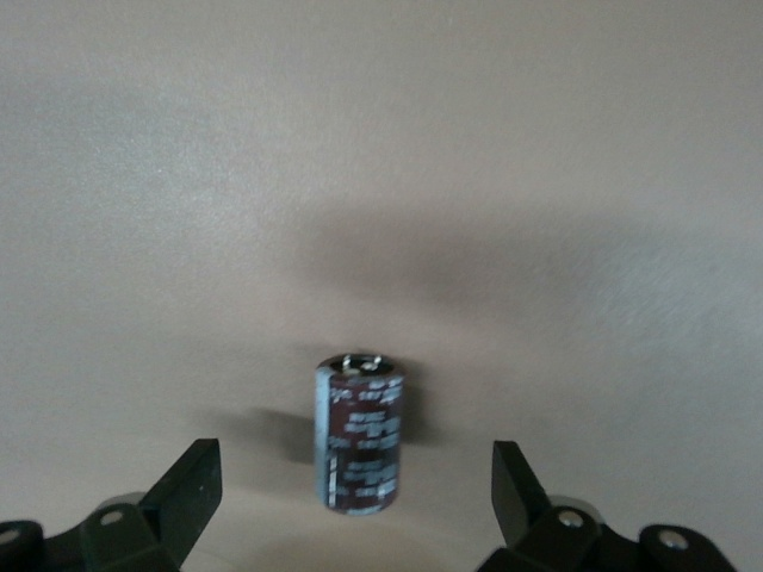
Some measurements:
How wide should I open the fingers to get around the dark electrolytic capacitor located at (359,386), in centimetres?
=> 2.8 centimetres.
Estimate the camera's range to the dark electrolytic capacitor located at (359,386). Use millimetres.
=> 143 millimetres.
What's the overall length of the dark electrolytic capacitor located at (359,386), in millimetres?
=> 52 millimetres.
